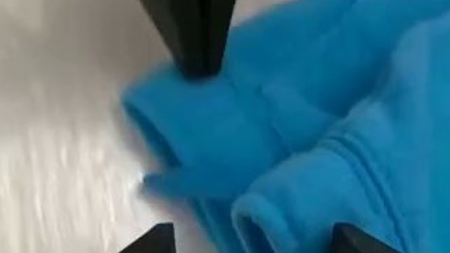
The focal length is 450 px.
Operator: Which way — left or right — should the gripper slide to avoid the blue cloth at x=422, y=109?
Robot: left
Operator: Should the gripper move down or up in the image to stay away from the blue cloth at x=422, y=109?
Robot: down
Operator: Does pushing the gripper 0.09 m ahead make its fingertips overshoot the blue cloth at x=422, y=109? True or false?
Robot: true
